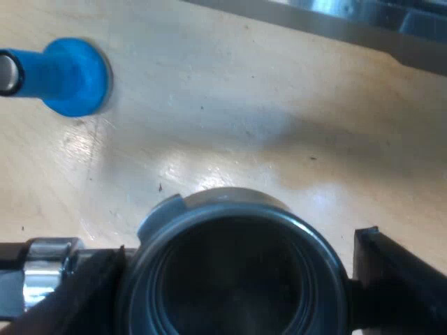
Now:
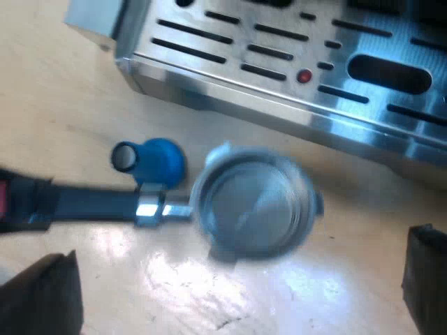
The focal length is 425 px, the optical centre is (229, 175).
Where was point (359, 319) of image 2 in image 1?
[350, 260]
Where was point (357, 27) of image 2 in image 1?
out of view
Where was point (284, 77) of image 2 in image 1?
out of view
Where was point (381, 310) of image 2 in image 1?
hidden
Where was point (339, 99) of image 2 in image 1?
out of view
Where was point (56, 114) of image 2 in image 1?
out of view
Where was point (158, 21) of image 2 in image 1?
out of view
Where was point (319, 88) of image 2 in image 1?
out of view
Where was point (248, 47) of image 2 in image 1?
out of view
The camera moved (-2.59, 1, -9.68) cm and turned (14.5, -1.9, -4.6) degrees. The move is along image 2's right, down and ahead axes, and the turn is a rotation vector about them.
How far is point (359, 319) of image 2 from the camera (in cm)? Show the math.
In image 1: (350, 260)
Lens distortion: small
Without the rotation = (350, 260) rotated by (-14.5, 1.9, 4.6) degrees = (365, 394)
Shift in y = 394 - 319 = 75 px
Pixels from centre = 394 - 175 = 219 px
Depth = (focal length * move down - pixels from centre * move ahead) / shift = (425 * 1 - 219 * (-9.68)) / 75 = (425 - (-2119.92)) / 75 = 2544.92 / 75 = 33.9 cm
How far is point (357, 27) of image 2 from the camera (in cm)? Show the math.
In image 1: out of view, so can't triangulate
Depth by eye ≈ 30.0 cm
